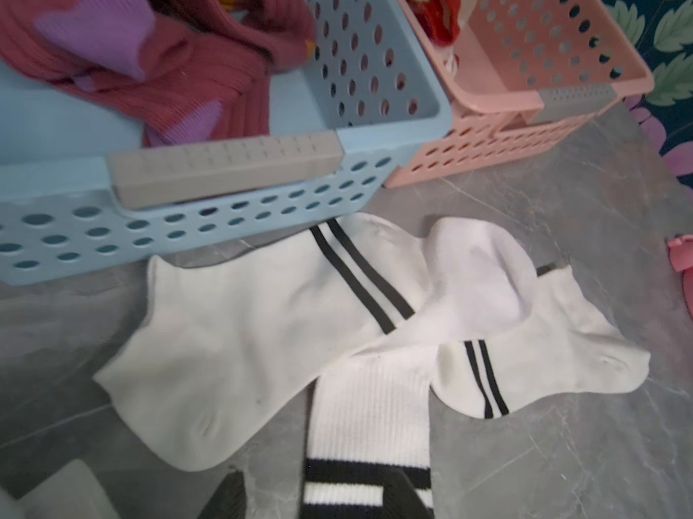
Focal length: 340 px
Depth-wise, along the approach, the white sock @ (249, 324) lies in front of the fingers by 3.7 in.
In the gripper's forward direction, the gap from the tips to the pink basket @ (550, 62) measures 11.4 in.
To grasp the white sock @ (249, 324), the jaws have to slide left.
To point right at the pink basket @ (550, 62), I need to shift 7.9 in to the right and 4.8 in up.
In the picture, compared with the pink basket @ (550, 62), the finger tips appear lower.
